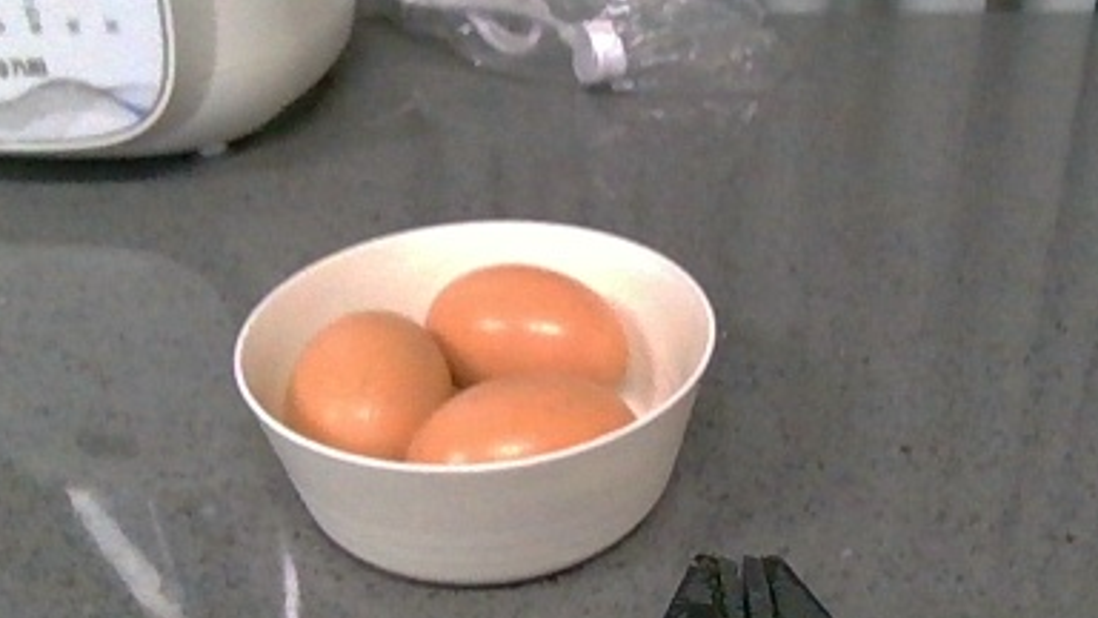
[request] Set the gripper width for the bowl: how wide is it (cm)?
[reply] 10.6
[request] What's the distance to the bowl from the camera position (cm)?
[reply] 25.3
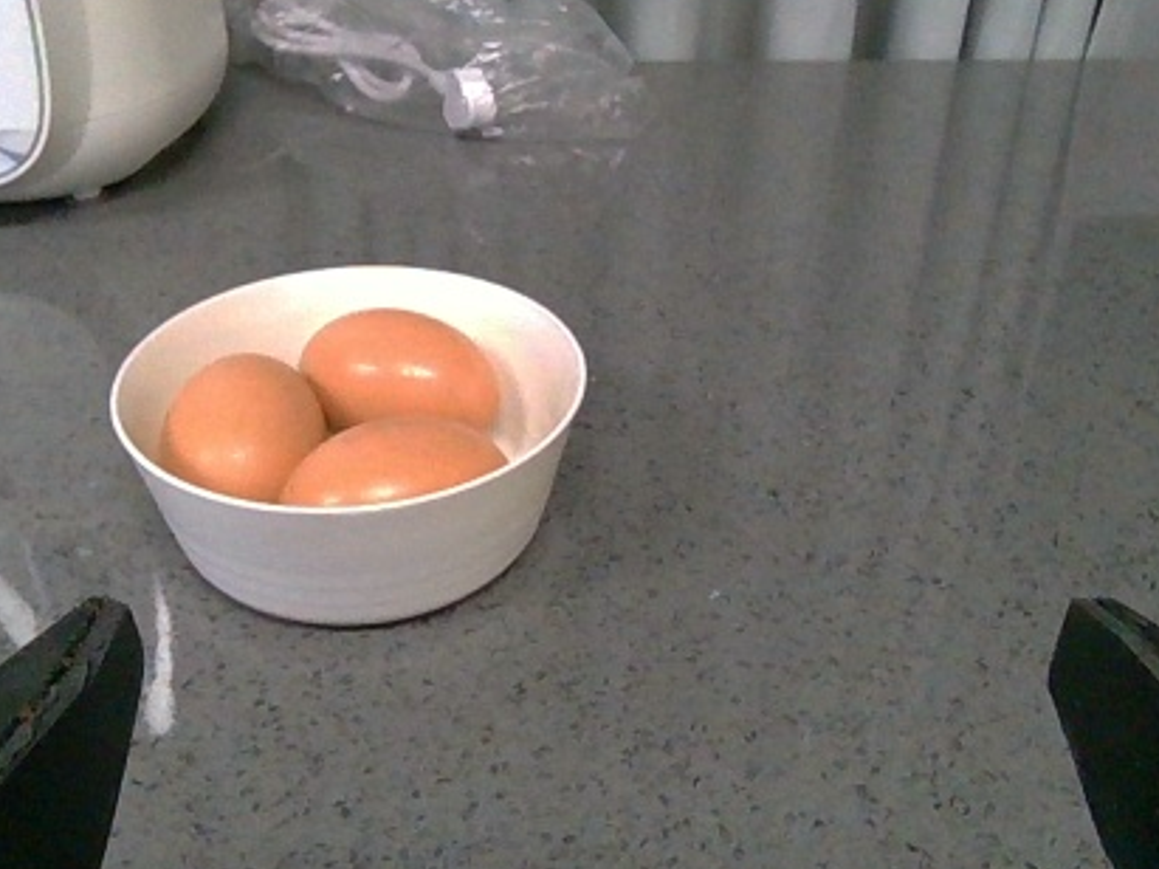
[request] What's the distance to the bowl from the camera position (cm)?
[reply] 25.2
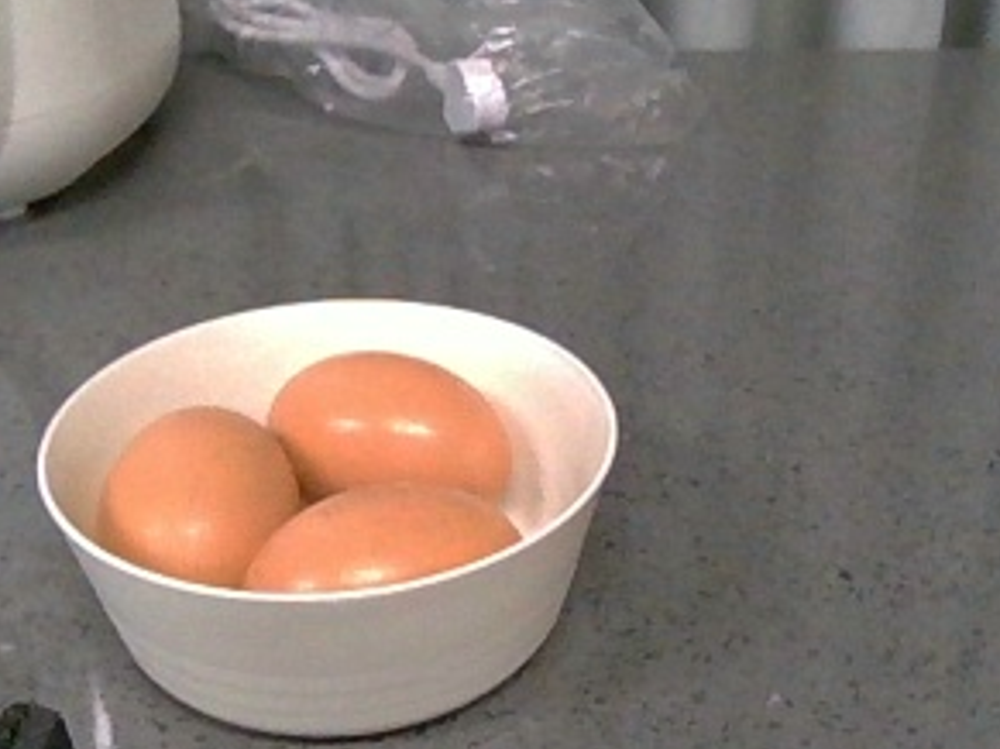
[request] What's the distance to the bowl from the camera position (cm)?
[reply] 25.2
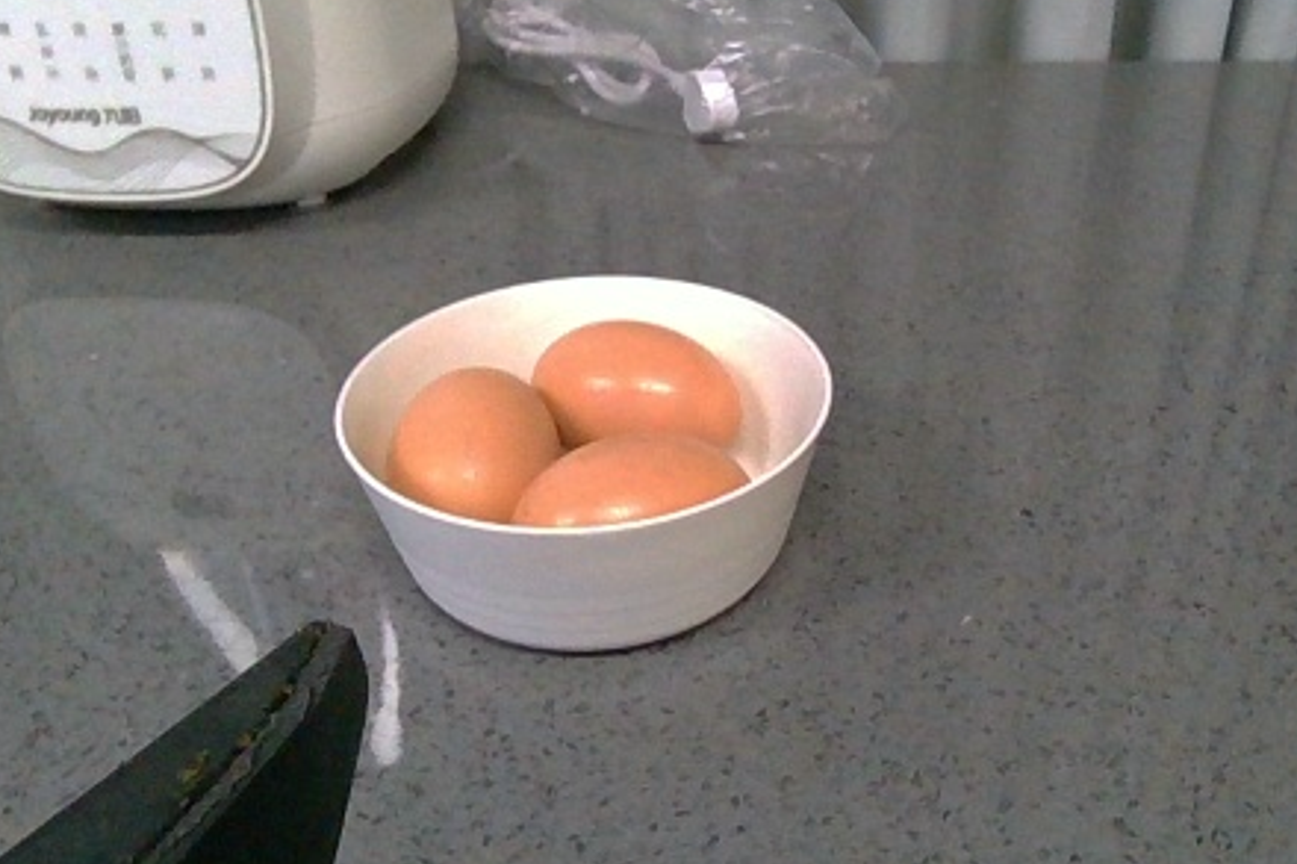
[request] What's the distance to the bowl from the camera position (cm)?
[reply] 25.1
